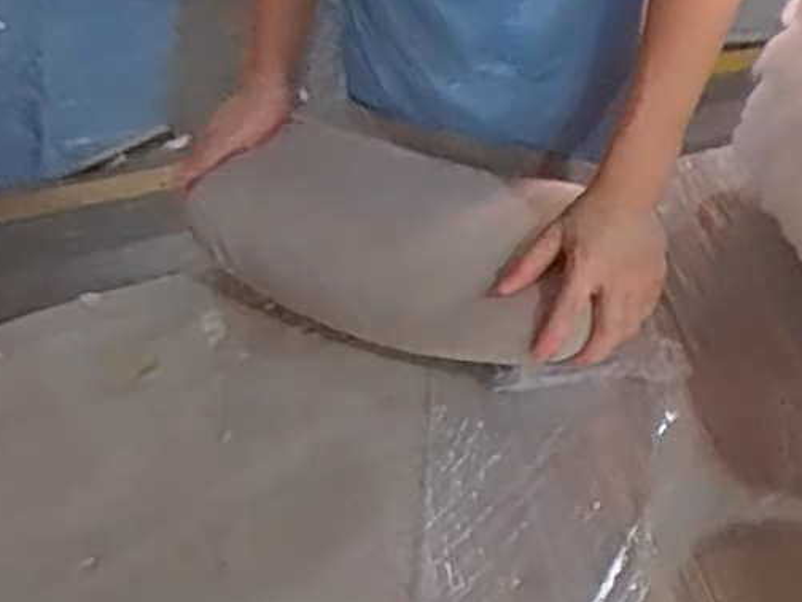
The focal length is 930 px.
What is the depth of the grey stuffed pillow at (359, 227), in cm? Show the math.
Edge pixels: (184, 203), (545, 296)
Physical size ~ 34.4 cm
Apparent size = sqrt((545 - 184)**2 + (296 - 203)**2) = 373 px
Distance from the camera = focal length * physical size / apparent size = 930 * 34.4 / 373 = 85.8 cm
